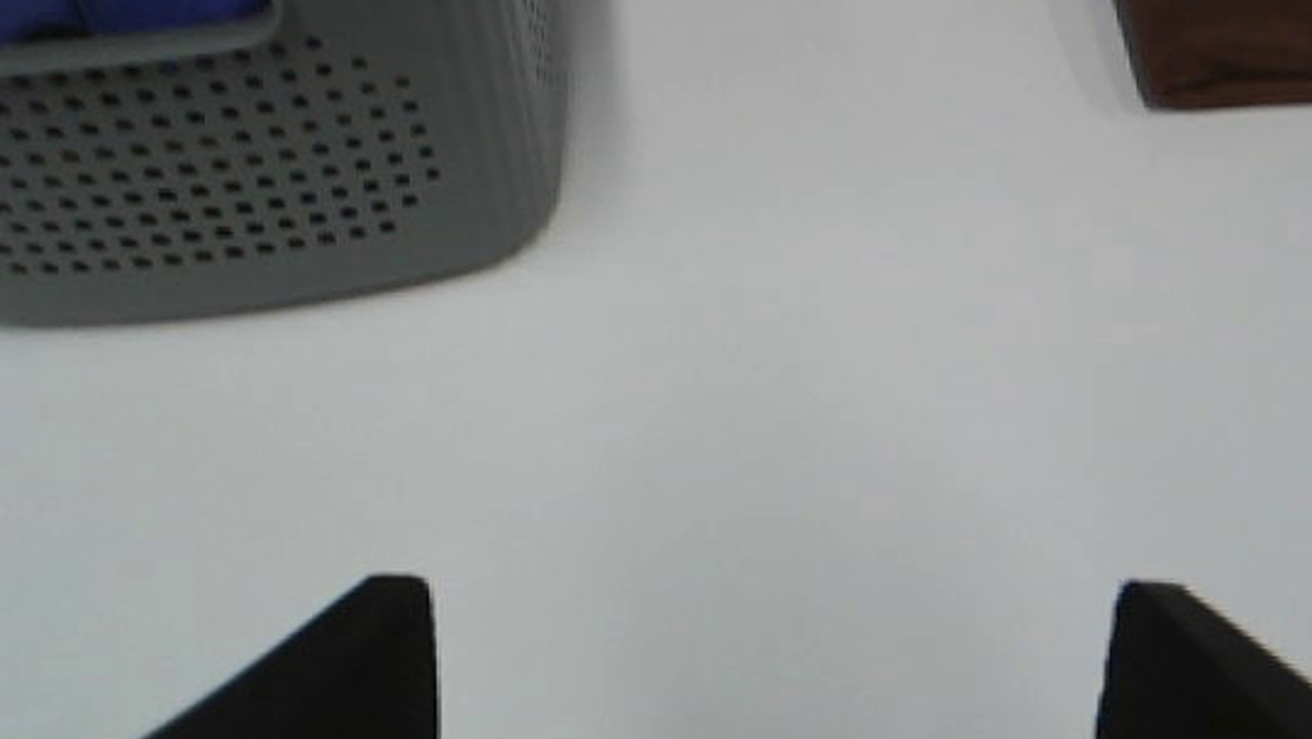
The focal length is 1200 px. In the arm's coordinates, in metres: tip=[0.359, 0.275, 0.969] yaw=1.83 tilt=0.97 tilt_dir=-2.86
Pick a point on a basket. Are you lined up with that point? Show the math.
Basket: pixel (271, 137)
Spot straight below the gripper: below the image
Gap right in the image ≈ -0.164 m
Gap up in the image ≈ 0.235 m
Image right, in the arm's axes = (cos(yaw), sin(yaw)) = (cos(1.83), sin(1.83)) = (-0.256, 0.967)
Image up, in the arm's axes = (-sin(yaw), cos(yaw)) = (-0.967, -0.256)
Move = gap right × image right + gap up × image up = -0.164 × (-0.256, 0.967) + 0.235 × (-0.967, -0.256) = (-0.185, -0.219) m
Target = tip + move = (0.359, 0.275) + (-0.185, -0.219) = (0.174, 0.056) m
Length of the move = √((-0.185)² + (-0.219)²) = 0.287 m
Lined up (within 0.02 m)? 0.287 ≥ 0.02, so no
